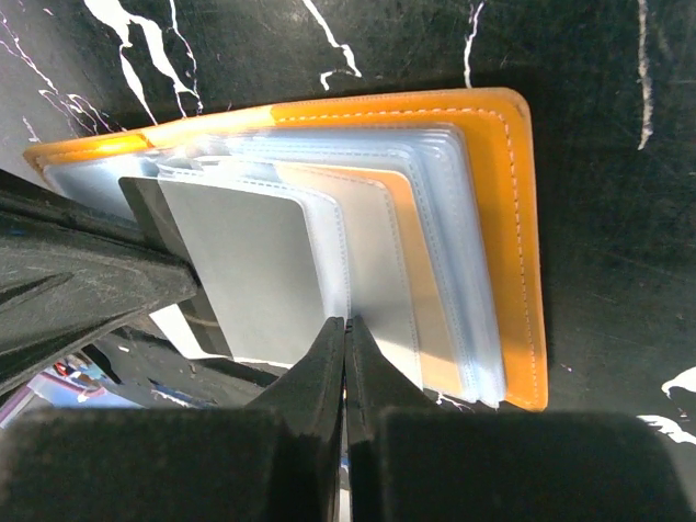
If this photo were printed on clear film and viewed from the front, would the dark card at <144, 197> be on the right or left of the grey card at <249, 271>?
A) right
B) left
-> B
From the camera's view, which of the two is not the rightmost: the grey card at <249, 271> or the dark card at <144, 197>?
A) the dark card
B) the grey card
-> A
